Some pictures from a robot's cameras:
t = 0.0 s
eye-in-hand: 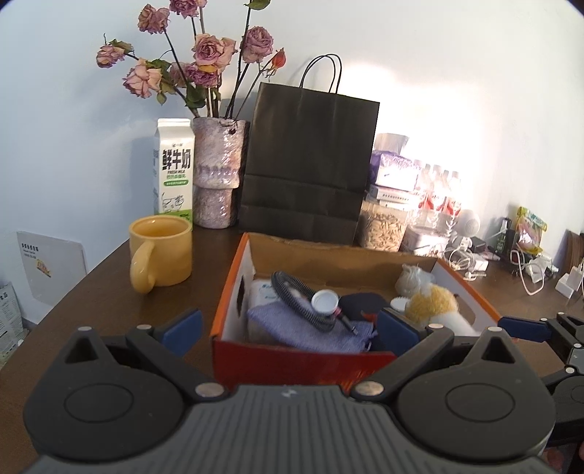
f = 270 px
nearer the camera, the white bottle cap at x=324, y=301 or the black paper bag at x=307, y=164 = white bottle cap
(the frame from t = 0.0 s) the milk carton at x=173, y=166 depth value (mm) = 476
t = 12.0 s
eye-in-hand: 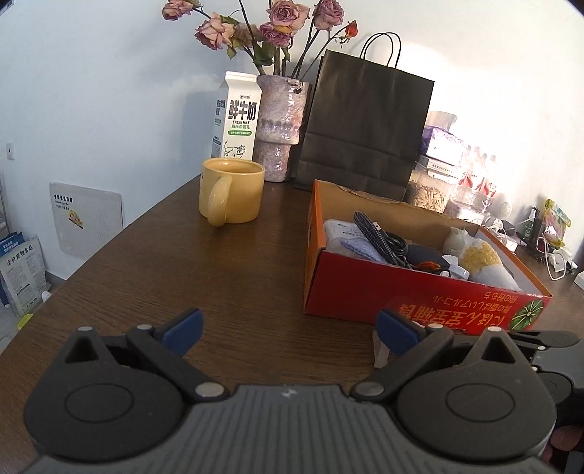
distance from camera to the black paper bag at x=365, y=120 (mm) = 531
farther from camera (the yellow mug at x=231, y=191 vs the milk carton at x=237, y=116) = milk carton
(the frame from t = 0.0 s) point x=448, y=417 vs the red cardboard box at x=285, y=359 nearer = point x=448, y=417
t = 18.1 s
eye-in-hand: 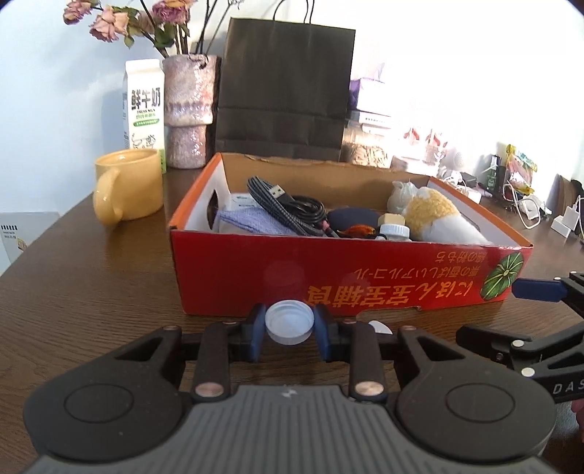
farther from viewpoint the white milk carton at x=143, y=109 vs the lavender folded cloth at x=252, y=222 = white milk carton
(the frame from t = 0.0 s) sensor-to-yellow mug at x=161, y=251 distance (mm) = 331
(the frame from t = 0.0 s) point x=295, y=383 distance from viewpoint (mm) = 207
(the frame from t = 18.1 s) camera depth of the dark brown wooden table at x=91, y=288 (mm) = 193
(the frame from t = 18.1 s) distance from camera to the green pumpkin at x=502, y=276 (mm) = 205
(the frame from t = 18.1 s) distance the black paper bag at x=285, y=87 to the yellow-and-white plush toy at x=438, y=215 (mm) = 388
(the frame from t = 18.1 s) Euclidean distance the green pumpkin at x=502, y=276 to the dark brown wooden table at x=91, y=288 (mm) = 384
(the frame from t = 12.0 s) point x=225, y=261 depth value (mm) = 306
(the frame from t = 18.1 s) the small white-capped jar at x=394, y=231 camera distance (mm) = 243
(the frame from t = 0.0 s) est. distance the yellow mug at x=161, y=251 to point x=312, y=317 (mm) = 214
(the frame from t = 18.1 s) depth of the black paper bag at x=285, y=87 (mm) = 466
